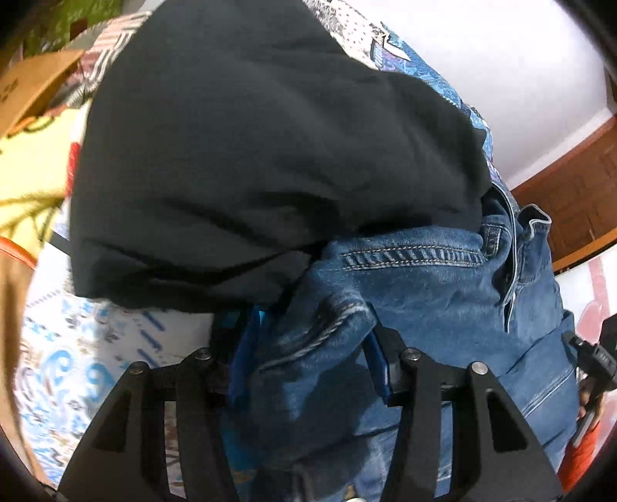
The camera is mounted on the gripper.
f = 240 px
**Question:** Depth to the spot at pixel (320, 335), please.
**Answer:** About 8.4 centimeters.

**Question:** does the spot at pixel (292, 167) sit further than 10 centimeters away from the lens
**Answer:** No.

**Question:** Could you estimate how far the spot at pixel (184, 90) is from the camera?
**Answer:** About 6.5 centimeters.

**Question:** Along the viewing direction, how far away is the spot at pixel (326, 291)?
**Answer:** About 9.2 centimeters.

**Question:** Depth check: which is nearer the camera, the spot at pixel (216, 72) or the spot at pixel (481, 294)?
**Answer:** The spot at pixel (216, 72).

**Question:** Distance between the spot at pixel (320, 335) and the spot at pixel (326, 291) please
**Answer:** About 1.7 centimeters.

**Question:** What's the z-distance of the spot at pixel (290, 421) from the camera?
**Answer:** About 8.4 centimeters.

